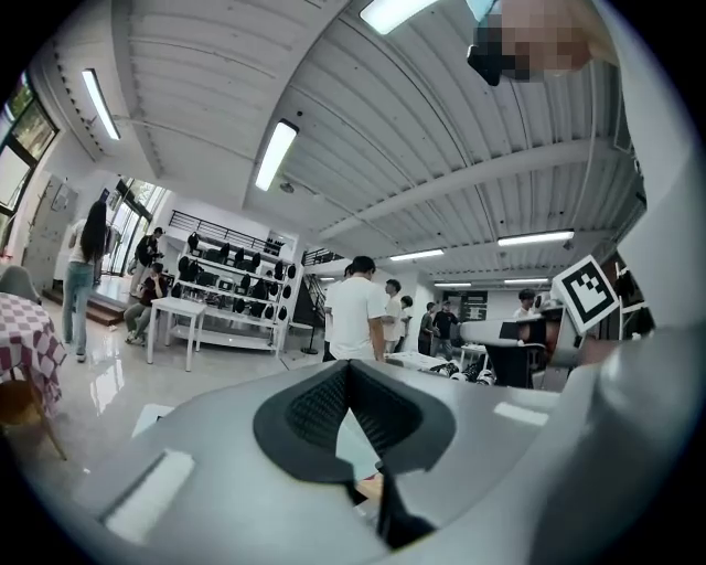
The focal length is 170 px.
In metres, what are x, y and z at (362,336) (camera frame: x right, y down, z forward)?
(0.084, 0.421, 1.207)

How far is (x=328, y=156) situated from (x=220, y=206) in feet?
8.529

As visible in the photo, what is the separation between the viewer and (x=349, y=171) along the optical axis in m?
2.056

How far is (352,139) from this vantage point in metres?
1.547

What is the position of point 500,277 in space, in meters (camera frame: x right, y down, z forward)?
(4.459, -0.075, 3.993)

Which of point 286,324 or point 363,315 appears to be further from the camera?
point 286,324

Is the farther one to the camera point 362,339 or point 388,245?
point 388,245

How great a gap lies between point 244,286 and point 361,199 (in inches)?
100.12

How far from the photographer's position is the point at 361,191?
7.951 ft

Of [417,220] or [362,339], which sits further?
[417,220]

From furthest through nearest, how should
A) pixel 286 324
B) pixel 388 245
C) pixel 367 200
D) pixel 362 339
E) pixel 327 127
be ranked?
pixel 388 245
pixel 286 324
pixel 367 200
pixel 327 127
pixel 362 339

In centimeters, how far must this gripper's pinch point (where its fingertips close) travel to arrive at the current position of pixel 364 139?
216.2

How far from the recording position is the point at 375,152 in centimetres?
168.7

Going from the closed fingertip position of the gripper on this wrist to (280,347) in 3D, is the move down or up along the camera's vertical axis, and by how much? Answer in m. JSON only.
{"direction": "down", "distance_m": 1.398}

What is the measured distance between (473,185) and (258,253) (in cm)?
352.7

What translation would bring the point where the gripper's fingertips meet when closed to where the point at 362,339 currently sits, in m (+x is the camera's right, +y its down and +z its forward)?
(0.077, 0.394, 1.097)

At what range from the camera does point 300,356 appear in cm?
343.7

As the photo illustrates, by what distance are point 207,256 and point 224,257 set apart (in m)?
0.303

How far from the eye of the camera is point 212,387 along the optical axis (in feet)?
4.304

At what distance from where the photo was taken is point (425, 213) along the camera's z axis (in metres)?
2.627

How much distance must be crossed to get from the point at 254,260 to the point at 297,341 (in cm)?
237.6

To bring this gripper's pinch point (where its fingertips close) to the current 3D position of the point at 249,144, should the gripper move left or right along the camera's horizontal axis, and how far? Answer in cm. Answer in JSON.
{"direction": "left", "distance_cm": 131.7}

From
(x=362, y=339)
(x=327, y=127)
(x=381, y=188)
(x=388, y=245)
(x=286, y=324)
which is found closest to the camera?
(x=362, y=339)

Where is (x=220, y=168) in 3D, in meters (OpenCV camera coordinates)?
(-2.114, -1.808, 1.960)

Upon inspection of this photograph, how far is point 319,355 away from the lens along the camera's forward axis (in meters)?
3.846

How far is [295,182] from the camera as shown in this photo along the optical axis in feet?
7.753

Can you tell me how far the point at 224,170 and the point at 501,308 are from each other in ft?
26.542
